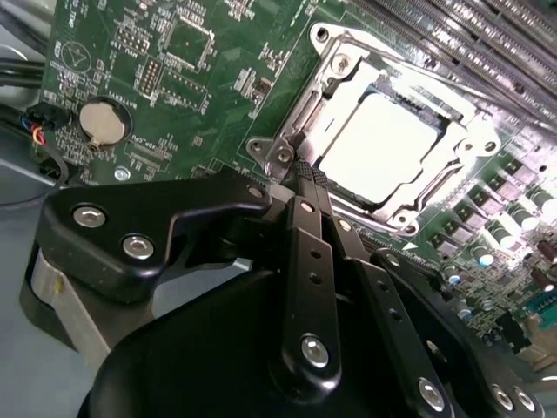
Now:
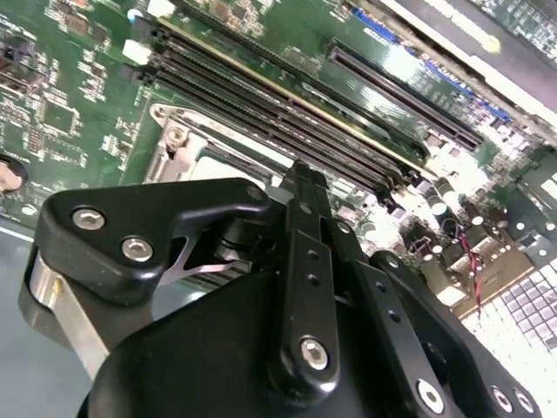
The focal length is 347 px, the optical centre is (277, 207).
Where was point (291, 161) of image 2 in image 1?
[472, 106]
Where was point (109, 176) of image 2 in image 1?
[233, 127]
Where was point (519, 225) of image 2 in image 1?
out of view
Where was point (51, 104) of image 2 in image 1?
[183, 23]
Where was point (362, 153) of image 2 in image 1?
out of view
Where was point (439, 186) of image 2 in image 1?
out of view
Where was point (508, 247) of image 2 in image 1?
out of view
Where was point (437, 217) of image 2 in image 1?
out of view
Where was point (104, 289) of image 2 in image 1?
on the gripper
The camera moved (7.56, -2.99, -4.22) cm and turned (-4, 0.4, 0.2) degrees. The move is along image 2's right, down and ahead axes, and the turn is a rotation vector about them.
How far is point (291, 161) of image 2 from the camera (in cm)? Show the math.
Match in image 1: (472, 106)
Lens distortion: small
Corrected for the turn = (472, 106) rotated by (4, -0.4, -0.2) degrees = (473, 79)
Parallax in x = 473 - 291 = 182 px
Pixels from centre = 473 - 277 = 196 px
Depth = (focal length · move right - pixels from centre · move ahead) / parallax = (347 · 7.56 - 196 · (-4.22)) / 182 = (2623.32 - (-827.12)) / 182 = 3450.44 / 182 = 19.0 cm
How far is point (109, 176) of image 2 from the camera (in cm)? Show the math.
Match in image 1: (233, 127)
Lens distortion: small
Corrected for the turn = (233, 127) rotated by (4, -0.4, -0.2) degrees = (229, 101)
Parallax in x = 229 - 109 = 120 px
Pixels from centre = 229 - 277 = -48 px
Depth = (focal length · move right - pixels from centre · move ahead) / parallax = (347 · 7.56 - (-48) · (-4.22)) / 120 = (2623.32 - 202.56) / 120 = 2420.76 / 120 = 20.2 cm
